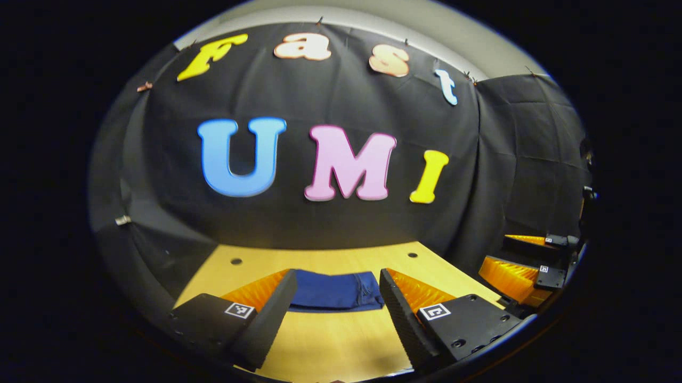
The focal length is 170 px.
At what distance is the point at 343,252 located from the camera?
80.3 cm

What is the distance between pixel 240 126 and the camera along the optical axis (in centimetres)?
48.3

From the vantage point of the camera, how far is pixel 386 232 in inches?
32.32

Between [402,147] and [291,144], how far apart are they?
0.460 meters

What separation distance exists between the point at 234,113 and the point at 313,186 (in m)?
0.444

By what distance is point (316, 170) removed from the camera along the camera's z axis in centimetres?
61.9

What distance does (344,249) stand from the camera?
32.06 inches

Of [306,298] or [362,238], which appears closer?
[306,298]

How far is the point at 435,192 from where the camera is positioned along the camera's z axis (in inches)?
32.04

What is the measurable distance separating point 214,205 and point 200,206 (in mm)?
83

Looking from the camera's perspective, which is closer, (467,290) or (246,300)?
(246,300)

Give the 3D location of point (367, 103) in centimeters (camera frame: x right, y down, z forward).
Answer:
(10.2, -39.9, 56.3)

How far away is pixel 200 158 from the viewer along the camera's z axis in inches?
19.03

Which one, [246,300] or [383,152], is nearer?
[246,300]

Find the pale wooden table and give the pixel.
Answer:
[330, 340]

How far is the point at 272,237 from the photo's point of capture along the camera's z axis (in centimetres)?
69.5

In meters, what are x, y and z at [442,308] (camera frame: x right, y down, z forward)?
(0.059, 0.075, 0.063)

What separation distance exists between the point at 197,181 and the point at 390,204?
858mm
